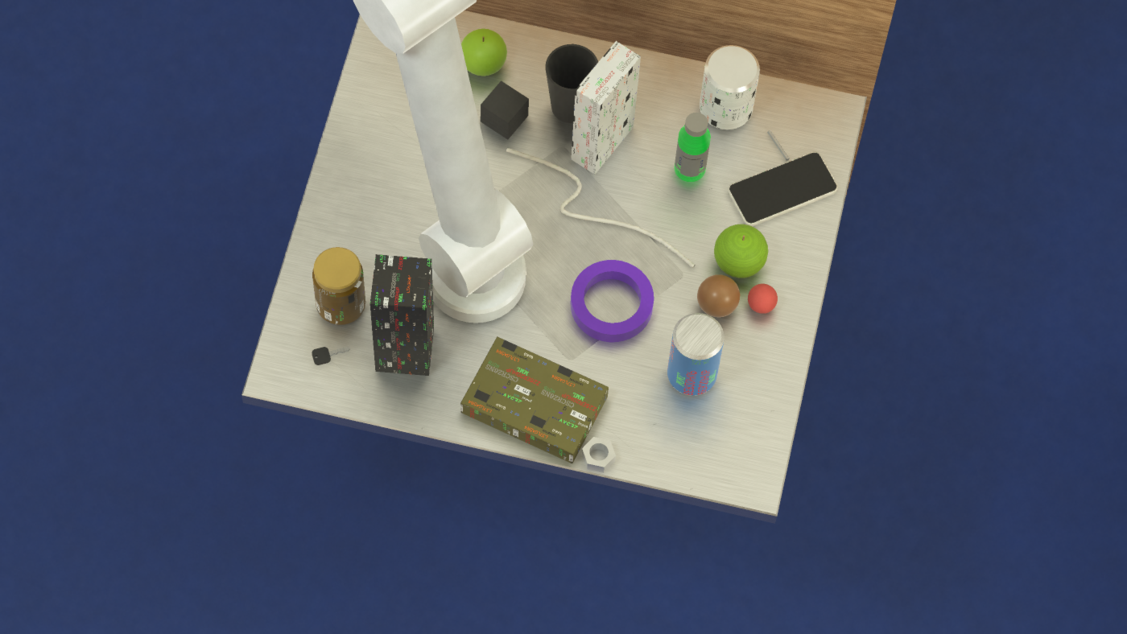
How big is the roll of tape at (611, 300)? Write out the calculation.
Physical size ≈ 10.9 cm
Opposite edges: (571, 300), (653, 300)
Apparent size = 653 - 571 = 82 px
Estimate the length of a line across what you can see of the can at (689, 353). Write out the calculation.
Physical size ≈ 6.4 cm
Opposite edges: (670, 350), (720, 358)
Apparent size = sqrt((720 - 670)^2 + (358 - 350)^2) = 51 px
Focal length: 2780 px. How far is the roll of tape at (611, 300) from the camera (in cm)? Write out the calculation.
Distance = focal length * physical size / apparent size = 2780 * 10.9 / 82 = 369.5 cm
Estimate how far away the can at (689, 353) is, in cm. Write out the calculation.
Distance = focal length * physical size / apparent size = 2780 * 6.4 / 51 = 348.9 cm
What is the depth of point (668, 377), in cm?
365.2
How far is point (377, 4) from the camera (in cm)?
317.7
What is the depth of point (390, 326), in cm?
352.1
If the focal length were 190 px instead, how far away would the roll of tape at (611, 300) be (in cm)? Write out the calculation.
Distance = focal length * physical size / apparent size = 190 * 10.9 / 82 = 25.3 cm
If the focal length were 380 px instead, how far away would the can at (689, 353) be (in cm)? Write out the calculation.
Distance = focal length * physical size / apparent size = 380 * 6.4 / 51 = 47.7 cm
